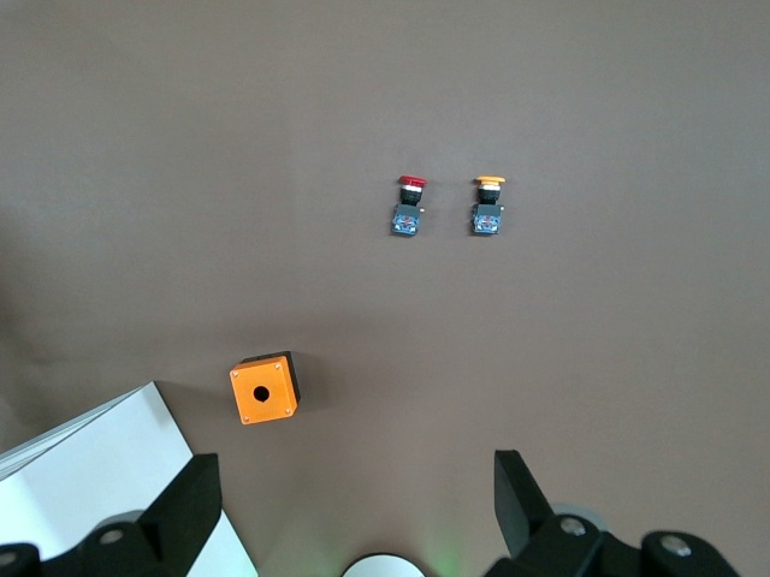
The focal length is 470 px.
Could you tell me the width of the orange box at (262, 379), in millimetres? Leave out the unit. 85
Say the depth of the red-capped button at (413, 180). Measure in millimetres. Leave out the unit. 627
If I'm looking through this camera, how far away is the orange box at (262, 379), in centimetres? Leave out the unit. 62.5
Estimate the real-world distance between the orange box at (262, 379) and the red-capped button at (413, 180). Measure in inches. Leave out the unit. 13.2
